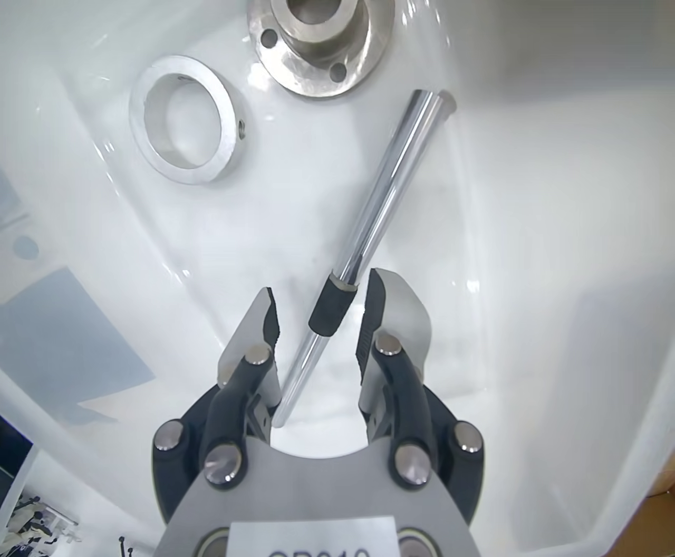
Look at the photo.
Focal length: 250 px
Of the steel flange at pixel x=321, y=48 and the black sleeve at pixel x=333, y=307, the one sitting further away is the black sleeve.
